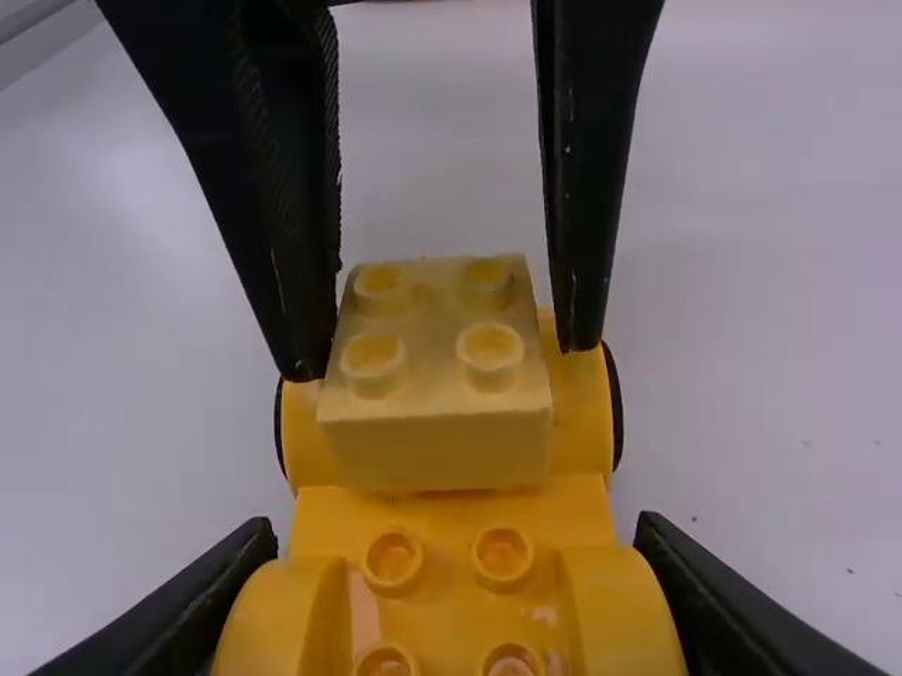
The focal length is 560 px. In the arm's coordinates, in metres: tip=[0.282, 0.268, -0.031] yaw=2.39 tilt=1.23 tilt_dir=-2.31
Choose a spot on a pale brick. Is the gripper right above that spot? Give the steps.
Pale brick: pixel (434, 435)
Going straight down, the gripper lands at: (456, 547)
Gap right in the picture: about -0.001 m
Gap up in the picture: about 0.004 m
Picture right, in the arm's axes = (cos(yaw), sin(yaw)) = (cos(2.39), sin(2.39)) = (-0.731, 0.683)
Picture up, in the arm's axes = (-sin(yaw), cos(yaw)) = (-0.683, -0.731)
Move = gap right * picture right + gap up * picture up = -0.001 * (-0.731, 0.683) + 0.004 * (-0.683, -0.731) = (-0.002, -0.004) m
Target = tip + move = (0.282, 0.268) + (-0.002, -0.004) = (0.280, 0.264) m
Distance to move = sqrt((-0.002)^2 + (-0.004)^2) = 0.004 m
Lined up (within 0.02 m)? 0.004 < 0.02, so yes
